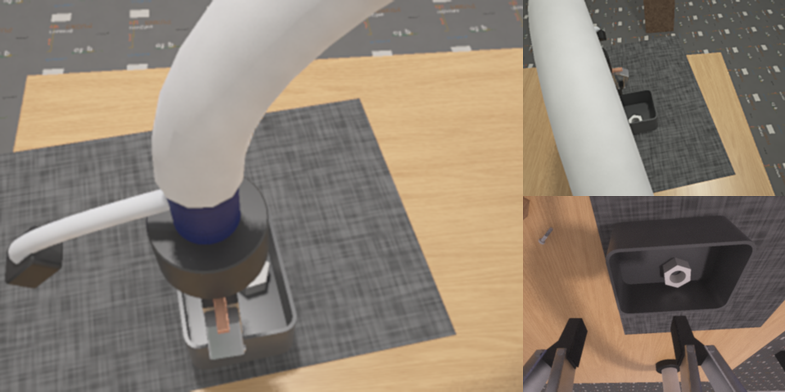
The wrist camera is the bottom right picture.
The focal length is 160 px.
<question>Tell me the distance between the camera and the nut @ (679, 277).</question>
<answer>25.9 centimeters or so.</answer>
<question>Depth to pixel (665, 199), please.</question>
<answer>That's 18.6 centimeters.</answer>
<question>How long would a straight line from the bolt @ (545, 236) to pixel (650, 317) be?</question>
<answer>roughly 24.0 centimeters</answer>
<question>What's the length of the vector from the bin @ (704, 262) to the nut @ (679, 277)?</question>
<answer>~4.4 centimeters</answer>
<question>How do the bin @ (704, 262) and the bolt @ (545, 236) compare, which is closer to the camera?</question>
<answer>That's the bolt.</answer>
<question>Give an estimate of the distance between pixel (665, 199) and pixel (767, 267).</question>
<answer>About 20.7 centimeters apart.</answer>
<question>Distance from pixel (582, 273) to pixel (650, 356)?</question>
<answer>Best guess: 36.2 centimeters.</answer>
<question>Which is nearer to us in this shot, pixel (767, 267) or pixel (650, 317)?</question>
<answer>The nearer one is pixel (767, 267).</answer>
